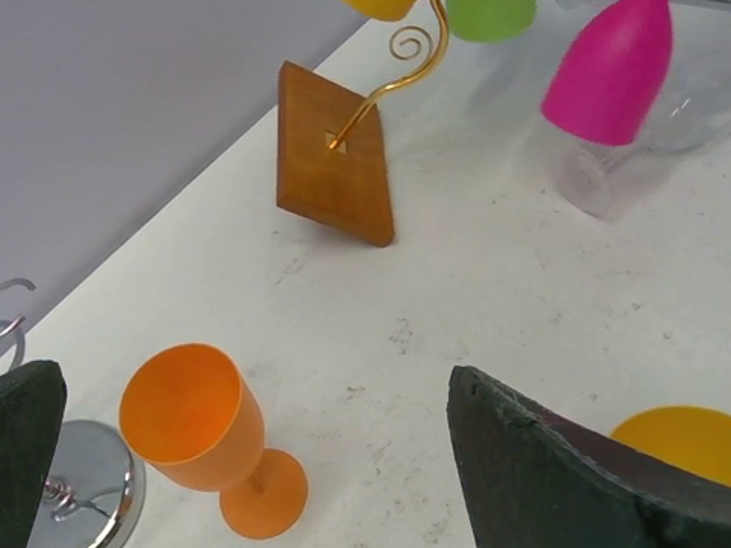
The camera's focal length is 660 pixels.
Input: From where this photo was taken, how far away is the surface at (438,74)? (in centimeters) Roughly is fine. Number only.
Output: 80
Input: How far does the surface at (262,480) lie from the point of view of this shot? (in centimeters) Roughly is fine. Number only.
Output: 52
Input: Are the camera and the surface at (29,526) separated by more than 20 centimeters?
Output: No
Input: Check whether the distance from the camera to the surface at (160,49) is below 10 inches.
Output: No
